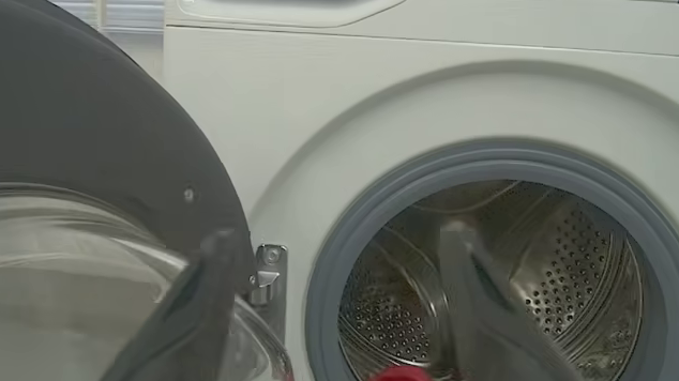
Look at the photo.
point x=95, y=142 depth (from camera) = 0.255 m
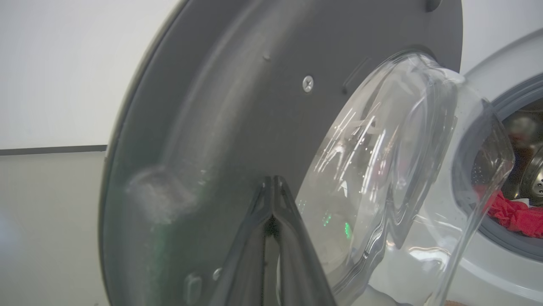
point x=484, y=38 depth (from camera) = 0.291 m
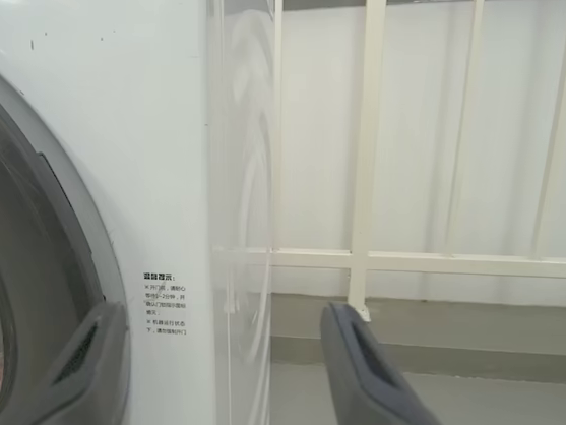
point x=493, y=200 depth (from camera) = 1.318 m
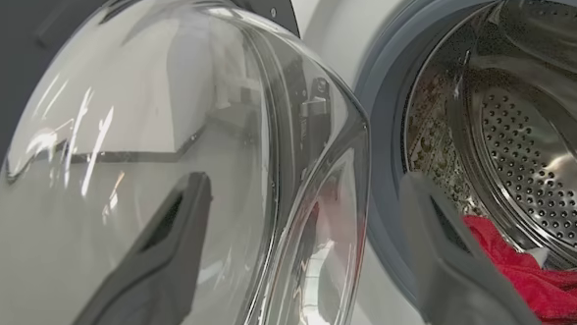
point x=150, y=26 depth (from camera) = 0.219 m
